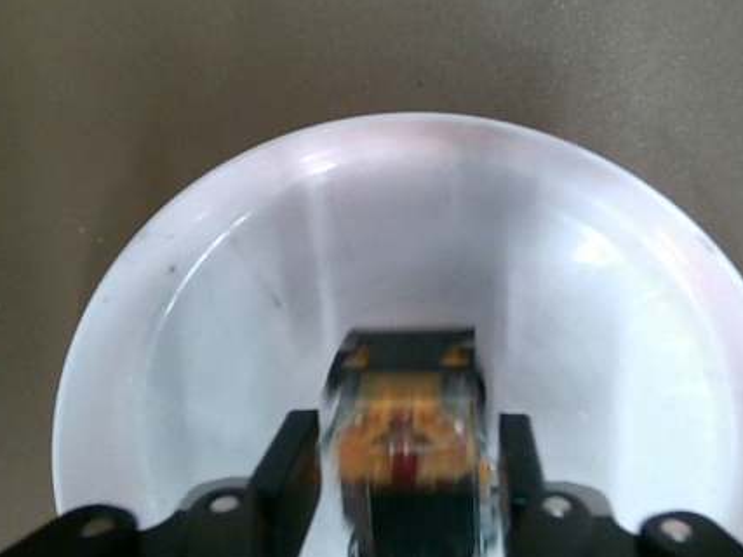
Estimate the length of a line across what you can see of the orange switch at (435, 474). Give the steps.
True span ~ 3.3 cm
Edge pixels: (338, 483), (489, 470)
Apparent span = sqrt((489 - 338)**2 + (483 - 470)**2) = 152 px
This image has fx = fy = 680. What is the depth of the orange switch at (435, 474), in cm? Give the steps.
Depth = focal length * true span / apparent span = 680 * 3.3 / 152 = 14.8 cm
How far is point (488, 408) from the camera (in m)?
0.174
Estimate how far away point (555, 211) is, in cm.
16.2
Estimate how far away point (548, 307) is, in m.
0.169
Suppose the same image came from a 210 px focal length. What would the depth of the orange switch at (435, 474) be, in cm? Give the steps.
Depth = focal length * true span / apparent span = 210 * 3.3 / 152 = 4.6 cm
